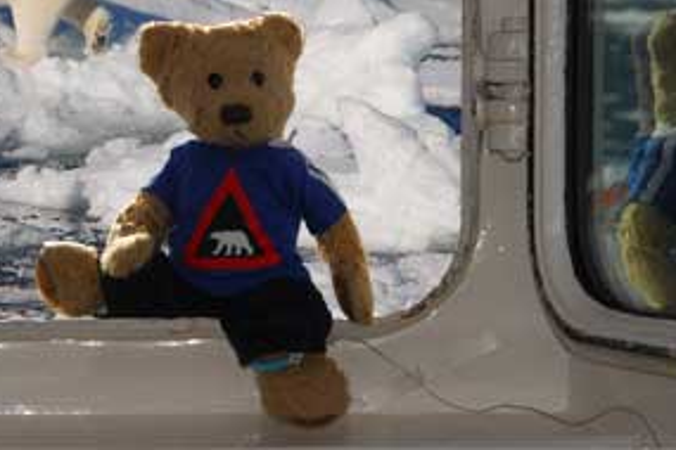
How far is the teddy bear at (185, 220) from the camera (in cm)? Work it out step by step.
Endpoints: (281, 13), (283, 423)
Actual size ≈ 33.7 cm
Size in the image = √((283 - 281)² + (423 - 13)²) = 410 px
Focal length ≈ 3270 px
Distance = focal length × actual size / size in the image = 3270 × 33.7 / 410 = 268.8 cm
